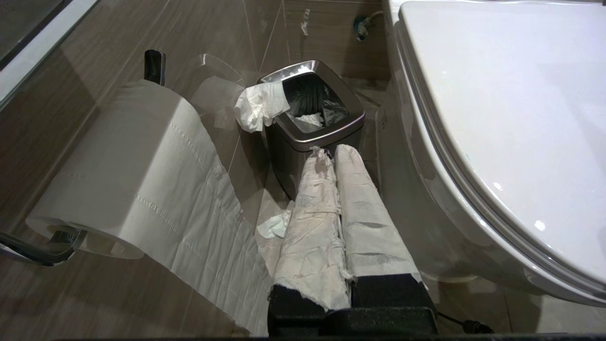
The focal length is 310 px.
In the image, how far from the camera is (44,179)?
0.215 meters

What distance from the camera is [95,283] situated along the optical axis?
0.266m

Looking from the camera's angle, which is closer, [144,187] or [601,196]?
[144,187]

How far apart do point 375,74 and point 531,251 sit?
0.878 metres

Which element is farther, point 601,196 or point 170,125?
point 601,196

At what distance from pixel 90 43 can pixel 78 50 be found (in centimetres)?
1.2

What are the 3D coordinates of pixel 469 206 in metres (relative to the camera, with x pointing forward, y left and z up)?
(0.362, -0.198, -0.038)

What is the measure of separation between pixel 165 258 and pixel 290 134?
42.0 centimetres

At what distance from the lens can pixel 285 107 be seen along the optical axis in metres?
0.604

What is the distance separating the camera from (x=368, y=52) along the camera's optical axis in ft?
3.346

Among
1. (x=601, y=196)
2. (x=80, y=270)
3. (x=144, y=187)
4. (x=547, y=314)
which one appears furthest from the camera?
(x=547, y=314)

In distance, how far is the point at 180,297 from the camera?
0.422 meters

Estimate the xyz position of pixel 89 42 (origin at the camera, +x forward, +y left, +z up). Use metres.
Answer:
(0.234, 0.164, 0.101)

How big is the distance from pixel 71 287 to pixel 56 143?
11.5 centimetres

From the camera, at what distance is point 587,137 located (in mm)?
373

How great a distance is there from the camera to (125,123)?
0.608 feet

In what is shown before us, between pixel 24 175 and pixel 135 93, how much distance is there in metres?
0.092

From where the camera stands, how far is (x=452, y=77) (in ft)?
1.425

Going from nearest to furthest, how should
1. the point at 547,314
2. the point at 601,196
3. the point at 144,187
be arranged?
the point at 144,187 < the point at 601,196 < the point at 547,314

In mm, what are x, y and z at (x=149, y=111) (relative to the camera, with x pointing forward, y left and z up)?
(194, 97, 40)

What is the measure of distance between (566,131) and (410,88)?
20.6 cm

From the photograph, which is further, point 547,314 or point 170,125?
point 547,314

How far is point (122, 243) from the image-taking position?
6.65 inches
